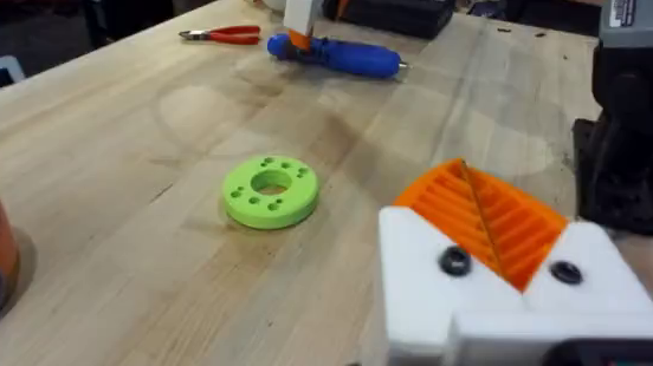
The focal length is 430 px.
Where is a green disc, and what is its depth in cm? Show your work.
Location: (271, 188)
Opposite edges: (222, 192), (318, 192)
Span in the image = 318 - 222 = 96 px
Actual span: about 8.6 cm
Distance from the camera = focal length * actual span / span in the image = 430 * 8.6 / 96 = 38.5 cm
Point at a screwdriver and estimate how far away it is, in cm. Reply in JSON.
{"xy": [355, 58], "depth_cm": 62.4}
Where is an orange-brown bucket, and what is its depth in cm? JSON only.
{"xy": [0, 247], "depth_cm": 29.0}
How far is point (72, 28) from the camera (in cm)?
297.2
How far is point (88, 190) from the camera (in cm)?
40.9
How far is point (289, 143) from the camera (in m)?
0.493
